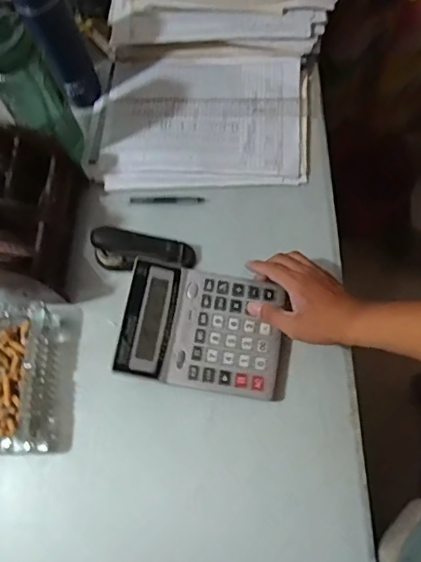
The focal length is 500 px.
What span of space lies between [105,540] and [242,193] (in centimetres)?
47.3

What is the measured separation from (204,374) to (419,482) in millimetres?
693

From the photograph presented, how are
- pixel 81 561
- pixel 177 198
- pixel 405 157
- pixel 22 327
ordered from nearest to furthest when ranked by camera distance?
pixel 81 561 < pixel 22 327 < pixel 177 198 < pixel 405 157

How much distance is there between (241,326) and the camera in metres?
0.629

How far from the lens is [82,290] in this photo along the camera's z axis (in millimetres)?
688

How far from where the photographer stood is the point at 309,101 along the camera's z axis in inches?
29.74

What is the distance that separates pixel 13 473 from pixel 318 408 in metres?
0.368

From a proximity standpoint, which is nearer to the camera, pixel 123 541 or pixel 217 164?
pixel 123 541

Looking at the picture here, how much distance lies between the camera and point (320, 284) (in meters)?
0.576

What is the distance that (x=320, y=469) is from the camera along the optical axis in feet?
1.985

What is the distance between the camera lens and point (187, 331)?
0.626m

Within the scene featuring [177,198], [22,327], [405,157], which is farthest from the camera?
[405,157]

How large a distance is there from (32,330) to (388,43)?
3.037 feet

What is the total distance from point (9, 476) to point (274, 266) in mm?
396

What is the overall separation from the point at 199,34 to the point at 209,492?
642 millimetres

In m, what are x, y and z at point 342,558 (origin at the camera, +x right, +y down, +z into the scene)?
(0.148, 0.310, 0.569)

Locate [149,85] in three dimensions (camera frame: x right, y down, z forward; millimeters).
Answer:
(-95, -303, 772)

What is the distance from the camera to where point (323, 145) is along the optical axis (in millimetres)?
748

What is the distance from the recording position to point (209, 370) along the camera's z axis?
2.010ft

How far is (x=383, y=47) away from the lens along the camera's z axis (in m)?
1.060

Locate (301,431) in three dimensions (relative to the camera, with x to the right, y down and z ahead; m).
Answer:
(0.112, 0.183, 0.618)

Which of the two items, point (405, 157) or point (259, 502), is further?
point (405, 157)

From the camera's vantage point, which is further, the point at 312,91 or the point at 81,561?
the point at 312,91
